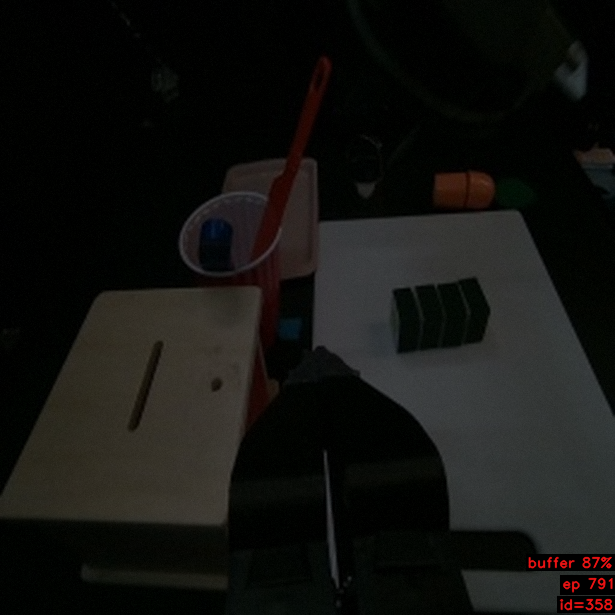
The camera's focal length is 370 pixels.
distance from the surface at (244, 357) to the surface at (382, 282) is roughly 23.0 centimetres
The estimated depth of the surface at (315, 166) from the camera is 58.2 centimetres.
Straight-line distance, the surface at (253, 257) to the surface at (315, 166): 25.4 centimetres.
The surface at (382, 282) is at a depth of 43.4 centimetres.
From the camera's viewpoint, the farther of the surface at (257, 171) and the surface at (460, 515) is the surface at (257, 171).
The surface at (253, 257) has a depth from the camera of 37.3 centimetres.
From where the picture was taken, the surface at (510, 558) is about 26.2 centimetres away.
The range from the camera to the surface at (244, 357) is 25.1 centimetres.
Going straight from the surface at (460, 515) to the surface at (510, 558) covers 3.8 centimetres.
